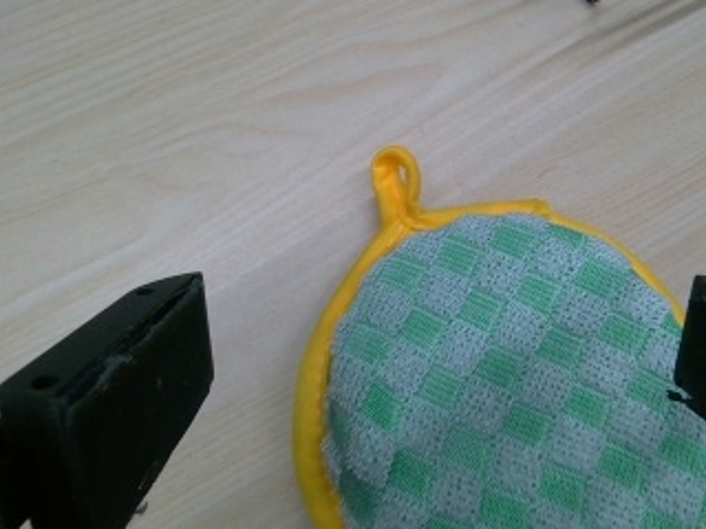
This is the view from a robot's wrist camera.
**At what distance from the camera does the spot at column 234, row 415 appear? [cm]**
15.2

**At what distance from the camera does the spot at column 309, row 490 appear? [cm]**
12.9

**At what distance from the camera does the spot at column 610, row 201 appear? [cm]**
16.3

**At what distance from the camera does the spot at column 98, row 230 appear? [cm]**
17.6

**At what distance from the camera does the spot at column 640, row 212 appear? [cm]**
16.1

